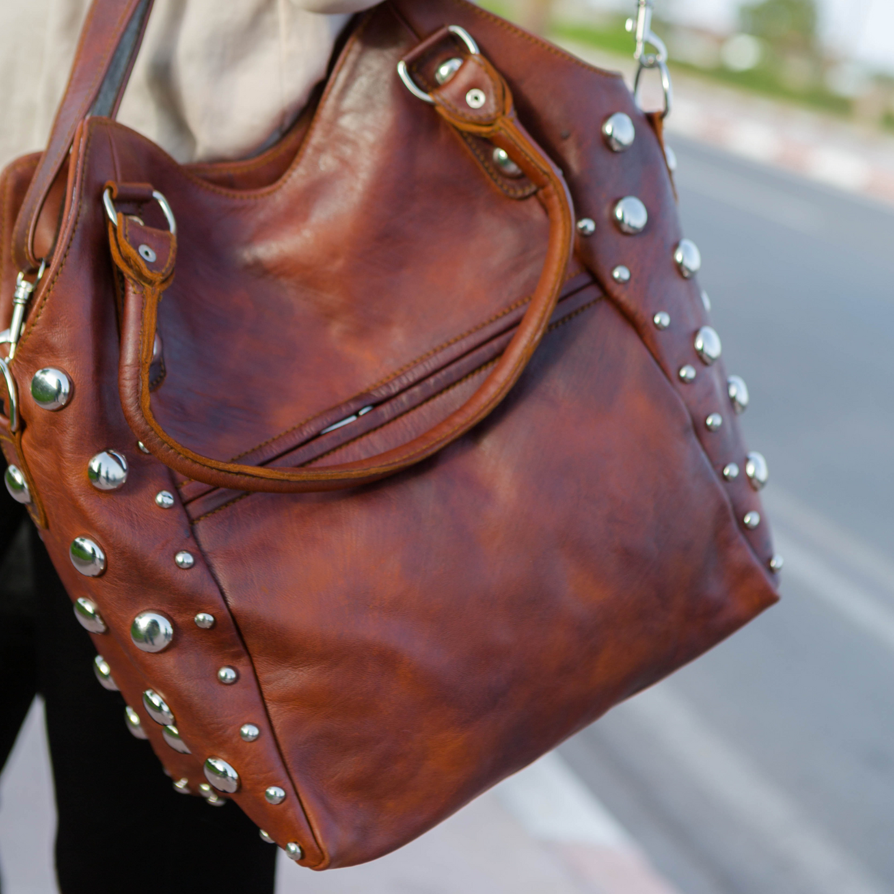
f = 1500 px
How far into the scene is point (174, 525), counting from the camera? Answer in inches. approximately 24.6 inches
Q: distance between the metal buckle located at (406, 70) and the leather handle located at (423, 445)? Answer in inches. approximately 6.6 inches
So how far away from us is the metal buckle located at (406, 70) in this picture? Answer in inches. approximately 26.1 inches
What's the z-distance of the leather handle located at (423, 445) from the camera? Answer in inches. approximately 25.1 inches
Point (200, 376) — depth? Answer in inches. approximately 25.4 inches
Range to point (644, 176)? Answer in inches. approximately 27.5 inches
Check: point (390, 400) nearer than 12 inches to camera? no
